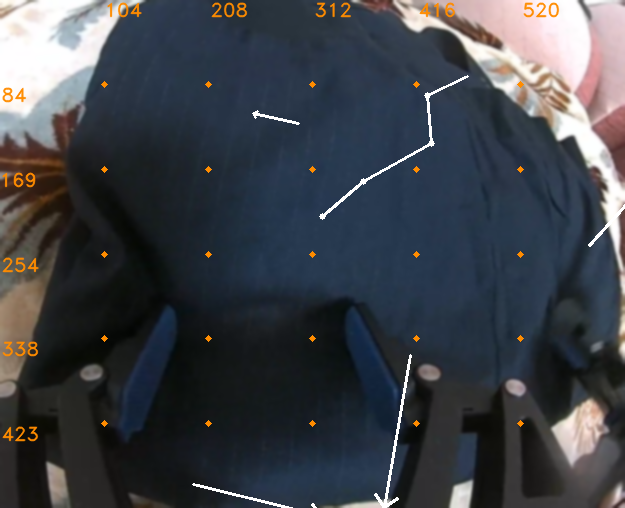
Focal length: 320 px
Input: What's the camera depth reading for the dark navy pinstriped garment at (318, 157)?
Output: 106 millimetres
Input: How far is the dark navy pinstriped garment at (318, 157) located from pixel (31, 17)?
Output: 207 millimetres
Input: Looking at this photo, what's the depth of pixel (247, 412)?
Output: 96 millimetres
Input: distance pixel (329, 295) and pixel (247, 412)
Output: 49 millimetres
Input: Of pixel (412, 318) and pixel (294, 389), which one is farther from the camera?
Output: Pixel (412, 318)
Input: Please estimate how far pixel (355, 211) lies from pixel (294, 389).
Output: 66 millimetres
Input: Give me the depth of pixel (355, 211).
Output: 114 millimetres
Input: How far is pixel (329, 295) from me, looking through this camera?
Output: 111 millimetres
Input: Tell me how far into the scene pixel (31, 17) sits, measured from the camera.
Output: 96 millimetres
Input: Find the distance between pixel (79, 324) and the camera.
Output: 76 millimetres
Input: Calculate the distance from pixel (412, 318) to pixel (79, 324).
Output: 122 millimetres
